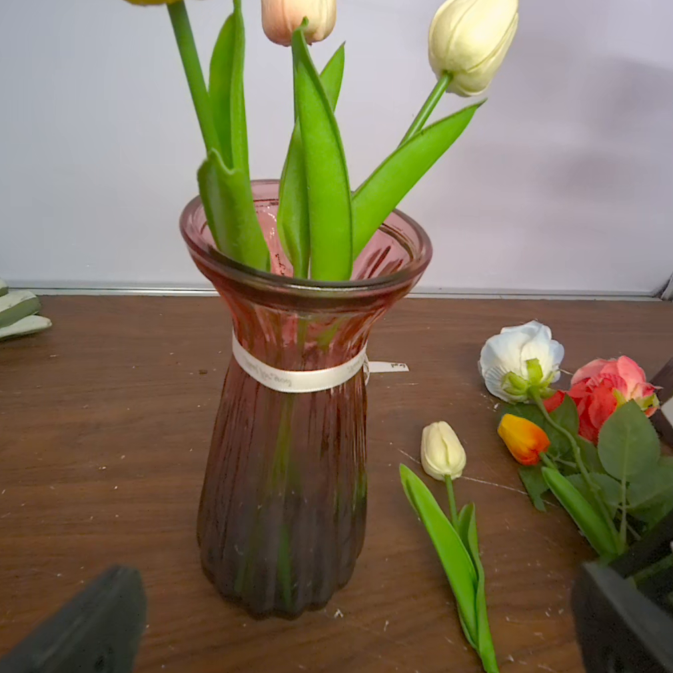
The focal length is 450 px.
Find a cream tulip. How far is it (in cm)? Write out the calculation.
Position in the image: (474, 24)
Edges: (435, 14), (508, 46)
Apparent span = sqrt((508 - 435)^2 + (46 - 14)^2) = 80 px
True span ≈ 3.4 cm
Depth = focal length * true span / apparent span = 450 * 3.4 / 80 = 19.1 cm
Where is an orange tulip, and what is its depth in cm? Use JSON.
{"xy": [522, 434], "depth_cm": 38.8}
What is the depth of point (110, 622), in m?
0.087
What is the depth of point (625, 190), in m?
0.622
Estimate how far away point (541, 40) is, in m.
0.488
